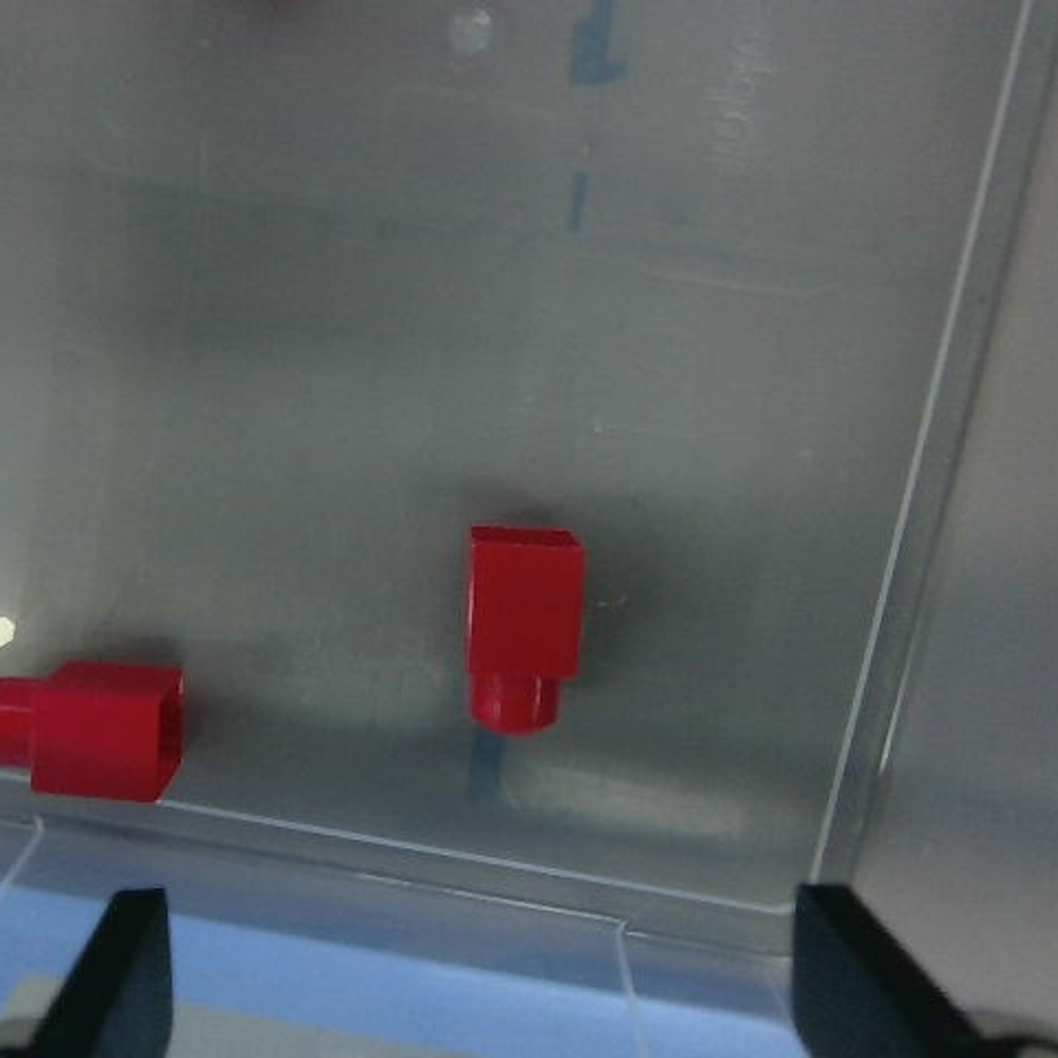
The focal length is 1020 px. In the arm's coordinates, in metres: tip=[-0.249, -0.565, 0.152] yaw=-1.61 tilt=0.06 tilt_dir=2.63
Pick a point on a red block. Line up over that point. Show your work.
Red block: at (95, 728)
Going straight down, the gripper lands at: (464, 672)
Gap right in the picture: about -0.104 m
Gap up in the picture: about -0.019 m
Picture right, in the arm's axes = (cos(yaw), sin(yaw)) = (cos(-1.61), sin(-1.61)) = (-0.039, -0.999)
Picture up, in the arm's axes = (-sin(yaw), cos(yaw)) = (0.999, -0.039)
Move = gap right * picture right + gap up * picture up = -0.104 * (-0.039, -0.999) + (-0.019) * (0.999, -0.039) = (-0.015, 0.105) m
Goal = tip + move = (-0.249, -0.565) + (-0.015, 0.105) = (-0.264, -0.460) m
Distance to move = sqrt((-0.015)^2 + 0.105^2) = 0.106 m
Lined up before the move (within 0.02 m)? 0.106 >= 0.02, so no
